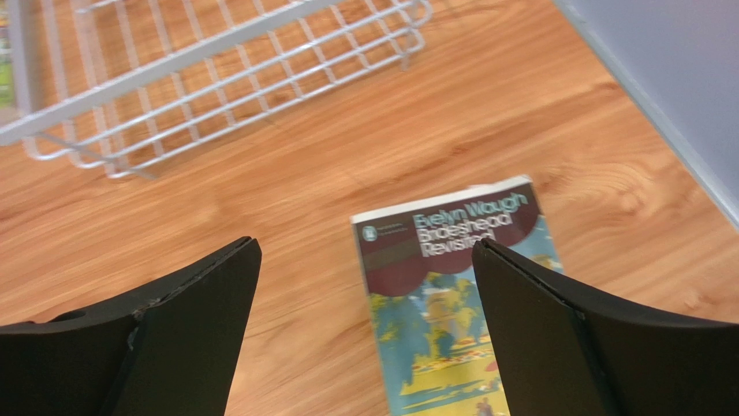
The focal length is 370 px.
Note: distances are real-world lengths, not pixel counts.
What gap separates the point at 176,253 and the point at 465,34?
1.012 feet

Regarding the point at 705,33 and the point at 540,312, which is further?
the point at 705,33

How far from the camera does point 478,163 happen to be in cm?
29.4

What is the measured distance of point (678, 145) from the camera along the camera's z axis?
288 millimetres

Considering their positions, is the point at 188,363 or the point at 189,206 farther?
the point at 189,206

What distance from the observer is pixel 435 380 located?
228mm

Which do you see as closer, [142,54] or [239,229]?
[239,229]

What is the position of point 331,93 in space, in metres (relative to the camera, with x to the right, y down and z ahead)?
(-0.029, -0.098, 0.325)

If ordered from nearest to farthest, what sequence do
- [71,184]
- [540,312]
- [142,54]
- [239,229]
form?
[540,312]
[239,229]
[71,184]
[142,54]

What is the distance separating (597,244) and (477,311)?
4.31 inches

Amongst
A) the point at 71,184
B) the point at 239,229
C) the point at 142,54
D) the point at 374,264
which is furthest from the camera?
the point at 142,54

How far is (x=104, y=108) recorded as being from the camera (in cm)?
33.8

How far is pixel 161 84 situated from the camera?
342 millimetres

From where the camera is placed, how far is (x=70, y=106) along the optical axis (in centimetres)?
19.7

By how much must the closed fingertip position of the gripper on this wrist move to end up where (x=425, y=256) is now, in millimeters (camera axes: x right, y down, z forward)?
(41, 17, 102)

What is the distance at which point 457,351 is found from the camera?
0.758ft

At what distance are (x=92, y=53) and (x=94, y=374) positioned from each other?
410mm

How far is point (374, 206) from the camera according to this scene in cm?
29.0

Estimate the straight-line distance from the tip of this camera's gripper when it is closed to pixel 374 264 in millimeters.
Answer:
107

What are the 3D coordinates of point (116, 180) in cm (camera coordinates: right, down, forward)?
(-21.2, -2.2, 31.5)

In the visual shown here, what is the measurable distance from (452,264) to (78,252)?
29.3 centimetres

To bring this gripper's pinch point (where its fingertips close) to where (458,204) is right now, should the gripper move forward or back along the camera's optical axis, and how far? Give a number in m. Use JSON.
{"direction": "forward", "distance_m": 0.110}

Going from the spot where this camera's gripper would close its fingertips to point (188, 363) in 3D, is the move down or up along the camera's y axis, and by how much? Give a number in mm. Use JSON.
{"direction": "down", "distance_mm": 23}

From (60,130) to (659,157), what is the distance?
50.6 cm

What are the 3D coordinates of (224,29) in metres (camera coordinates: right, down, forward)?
(-0.135, -0.171, 0.356)

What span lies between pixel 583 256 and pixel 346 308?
0.17 m

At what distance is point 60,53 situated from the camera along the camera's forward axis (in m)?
0.36
